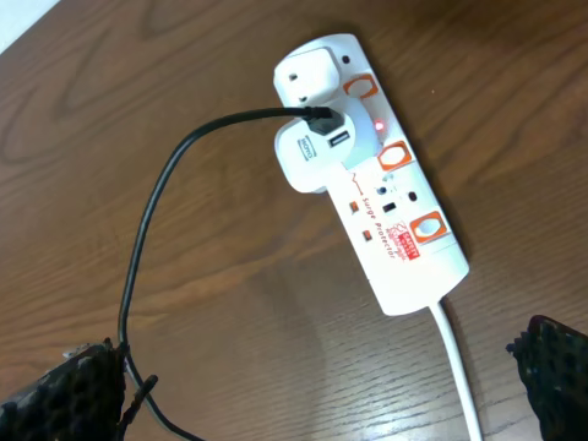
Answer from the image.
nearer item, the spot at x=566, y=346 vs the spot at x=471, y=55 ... The spot at x=566, y=346.
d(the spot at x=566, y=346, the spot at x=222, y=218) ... 305mm.
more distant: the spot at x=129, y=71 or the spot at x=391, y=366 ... The spot at x=129, y=71.
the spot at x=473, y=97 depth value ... 277mm.
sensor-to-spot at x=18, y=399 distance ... 68mm.
